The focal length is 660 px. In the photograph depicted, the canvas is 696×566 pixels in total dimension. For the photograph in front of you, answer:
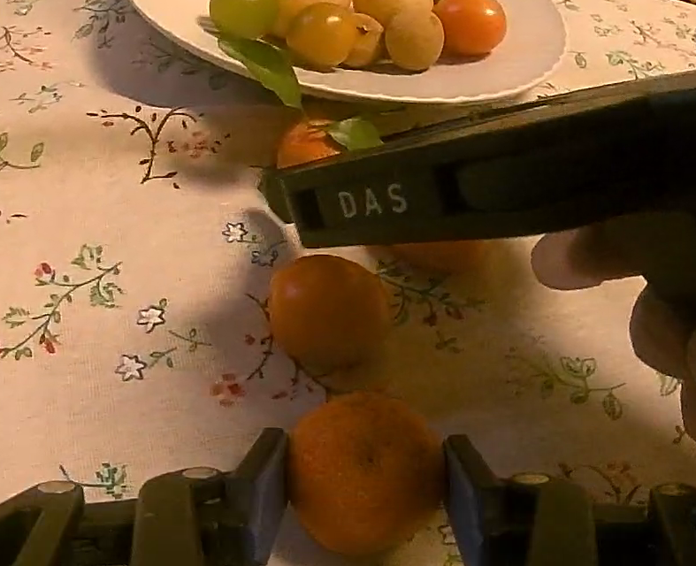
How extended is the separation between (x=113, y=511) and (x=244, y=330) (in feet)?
0.357

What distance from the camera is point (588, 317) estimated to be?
0.231 m

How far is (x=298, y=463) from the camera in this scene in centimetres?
13.9

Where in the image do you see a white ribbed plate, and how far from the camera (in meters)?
(500,80), 0.258 meters

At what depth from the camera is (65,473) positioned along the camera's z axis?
16.1 centimetres

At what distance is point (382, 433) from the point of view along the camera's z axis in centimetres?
13.9

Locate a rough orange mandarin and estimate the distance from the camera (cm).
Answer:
(363, 487), 13.3 cm

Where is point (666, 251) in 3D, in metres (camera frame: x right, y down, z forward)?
(0.072, -0.007, 0.137)

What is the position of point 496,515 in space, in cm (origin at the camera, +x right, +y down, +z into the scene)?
(2.4, 3.8, 10.2)

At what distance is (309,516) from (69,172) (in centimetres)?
16.0

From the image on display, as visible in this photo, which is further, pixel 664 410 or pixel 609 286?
pixel 609 286

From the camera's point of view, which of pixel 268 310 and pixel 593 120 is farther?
pixel 268 310

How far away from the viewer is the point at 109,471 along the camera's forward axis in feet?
0.540

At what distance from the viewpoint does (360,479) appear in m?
0.134

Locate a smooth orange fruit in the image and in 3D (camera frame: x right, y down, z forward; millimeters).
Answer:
(328, 315), at (-5, 9, 184)

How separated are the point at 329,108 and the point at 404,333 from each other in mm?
89

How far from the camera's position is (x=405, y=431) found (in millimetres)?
141

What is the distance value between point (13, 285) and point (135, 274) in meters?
0.042

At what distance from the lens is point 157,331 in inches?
7.74

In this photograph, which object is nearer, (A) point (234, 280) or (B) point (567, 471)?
(B) point (567, 471)
